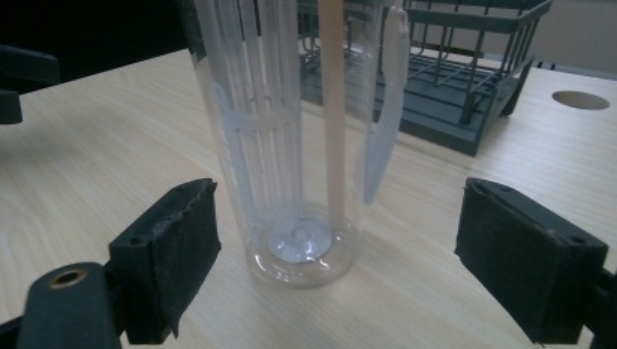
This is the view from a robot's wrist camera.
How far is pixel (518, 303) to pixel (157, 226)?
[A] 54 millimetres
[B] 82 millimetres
B
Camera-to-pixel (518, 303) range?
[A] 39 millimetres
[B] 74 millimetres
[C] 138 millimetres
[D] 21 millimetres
B
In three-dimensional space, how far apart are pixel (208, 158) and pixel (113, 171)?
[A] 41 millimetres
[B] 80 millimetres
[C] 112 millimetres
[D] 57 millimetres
B
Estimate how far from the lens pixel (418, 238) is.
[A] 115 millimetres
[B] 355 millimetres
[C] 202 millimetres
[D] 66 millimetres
C
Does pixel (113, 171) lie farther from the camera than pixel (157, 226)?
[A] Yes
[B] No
A
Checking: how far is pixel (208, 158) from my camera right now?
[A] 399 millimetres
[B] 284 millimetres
B
